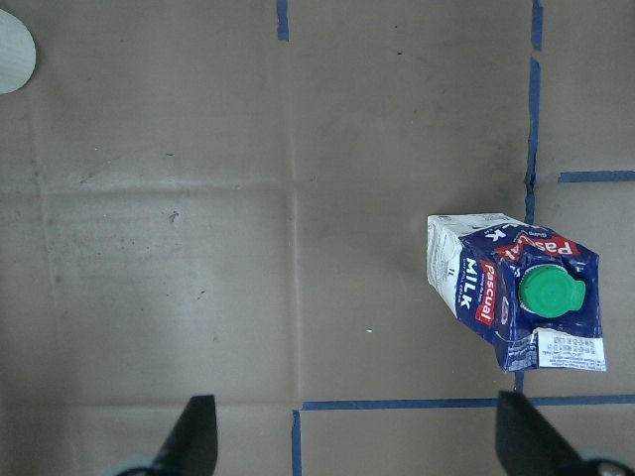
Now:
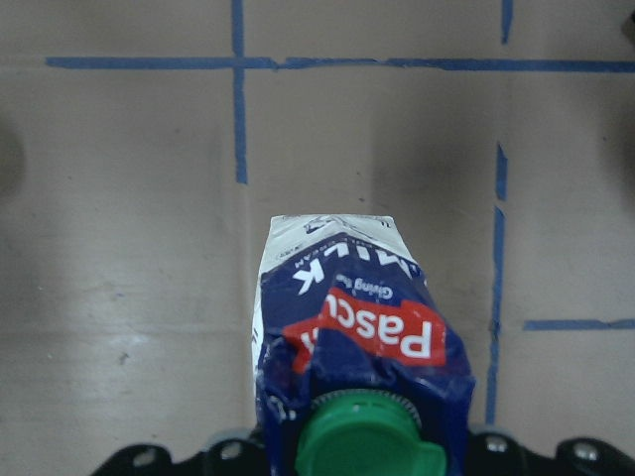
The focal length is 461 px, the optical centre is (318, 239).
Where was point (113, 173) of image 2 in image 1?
[162, 32]
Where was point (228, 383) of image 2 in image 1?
[273, 240]
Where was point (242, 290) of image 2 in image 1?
[285, 146]
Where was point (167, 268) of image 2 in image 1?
[213, 126]
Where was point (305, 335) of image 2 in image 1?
moved
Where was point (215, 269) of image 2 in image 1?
[259, 126]
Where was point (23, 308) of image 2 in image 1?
[80, 169]
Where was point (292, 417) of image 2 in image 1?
moved
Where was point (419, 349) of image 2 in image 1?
moved
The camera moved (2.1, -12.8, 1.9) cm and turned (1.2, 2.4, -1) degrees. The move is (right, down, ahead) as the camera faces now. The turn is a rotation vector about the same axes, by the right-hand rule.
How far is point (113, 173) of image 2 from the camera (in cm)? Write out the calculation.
Match in image 1: (162, 32)
Lens distortion: small
Without the rotation = (162, 32) rotated by (-1.2, -2.4, 1) degrees = (145, 38)
Shift in y = 38 − 173 = -135 px
Pixels from centre = 38 − 239 = -201 px
Depth = (focal length × move down − pixels from centre × move ahead) ÷ shift = (461 × (-12.8) − (-201) × 1.9) ÷ (-135) = (-5900.8 − (-381.9)) ÷ (-135) = -5518.9 ÷ (-135) = 40.9 cm
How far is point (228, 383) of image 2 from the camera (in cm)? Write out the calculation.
Match in image 1: (273, 240)
Lens distortion: small
Without the rotation = (273, 240) rotated by (-1.2, -2.4, 1) degrees = (253, 249)
Shift in y = 249 − 383 = -134 px
Pixels from centre = 249 − 239 = 10 px
Depth = (focal length × move down − pixels from centre × move ahead) ÷ shift = (461 × (-12.8) − 10 × 1.9) ÷ (-134) = (-5900.8 − 19) ÷ (-134) = -5919.8 ÷ (-134) = 44.2 cm
